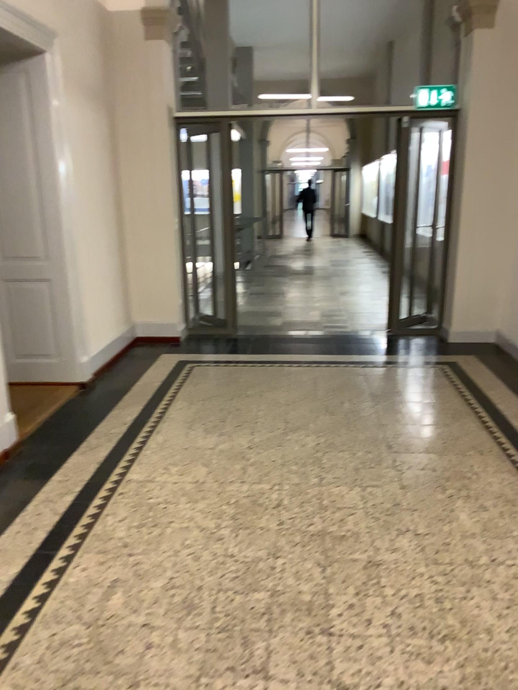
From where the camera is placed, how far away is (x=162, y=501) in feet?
9.09

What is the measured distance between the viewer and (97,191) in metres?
4.92

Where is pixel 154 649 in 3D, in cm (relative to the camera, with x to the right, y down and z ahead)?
(-35, 101, 188)

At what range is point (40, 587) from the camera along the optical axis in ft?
7.12

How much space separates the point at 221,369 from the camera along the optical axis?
4.81 metres

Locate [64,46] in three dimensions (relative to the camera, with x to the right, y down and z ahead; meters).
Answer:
(-1.41, -2.15, 4.13)

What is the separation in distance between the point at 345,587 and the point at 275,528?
0.47 m

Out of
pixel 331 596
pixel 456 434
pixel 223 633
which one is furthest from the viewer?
pixel 456 434

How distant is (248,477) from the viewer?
299 cm

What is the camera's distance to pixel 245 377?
15.1ft

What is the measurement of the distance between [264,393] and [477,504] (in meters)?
1.85

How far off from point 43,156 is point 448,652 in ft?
12.3

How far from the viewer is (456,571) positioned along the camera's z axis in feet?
7.32

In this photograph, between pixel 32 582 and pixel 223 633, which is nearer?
pixel 223 633

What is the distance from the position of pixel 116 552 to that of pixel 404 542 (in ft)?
3.98

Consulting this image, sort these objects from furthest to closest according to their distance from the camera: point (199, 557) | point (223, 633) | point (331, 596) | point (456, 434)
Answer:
1. point (456, 434)
2. point (199, 557)
3. point (331, 596)
4. point (223, 633)

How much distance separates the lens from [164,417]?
3803 mm

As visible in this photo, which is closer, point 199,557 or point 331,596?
point 331,596

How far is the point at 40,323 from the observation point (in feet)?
14.0

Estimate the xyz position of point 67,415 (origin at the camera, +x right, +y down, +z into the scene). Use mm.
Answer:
(-1299, 487, 3857)

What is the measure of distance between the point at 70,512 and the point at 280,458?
3.74 feet

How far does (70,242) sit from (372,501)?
2821mm
